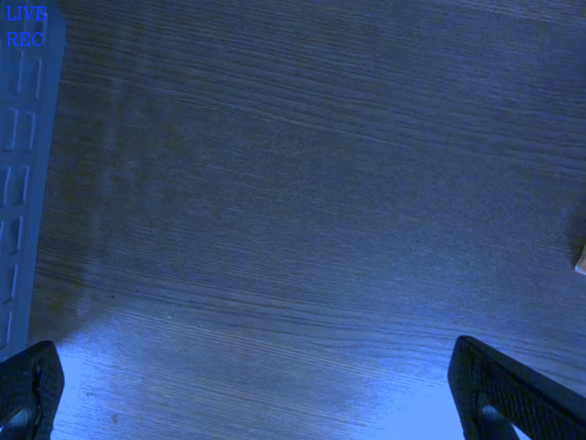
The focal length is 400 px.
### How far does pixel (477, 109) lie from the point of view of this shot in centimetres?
Approx. 31.2 cm

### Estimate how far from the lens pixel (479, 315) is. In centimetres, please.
Approx. 32.9 cm

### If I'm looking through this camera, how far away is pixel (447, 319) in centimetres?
Approx. 32.9 cm

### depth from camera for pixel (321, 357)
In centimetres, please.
Approx. 33.1 cm

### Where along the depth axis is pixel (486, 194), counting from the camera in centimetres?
Approx. 31.9 cm

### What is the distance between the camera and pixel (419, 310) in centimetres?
Approx. 32.8 cm

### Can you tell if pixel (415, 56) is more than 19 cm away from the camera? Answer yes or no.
Yes

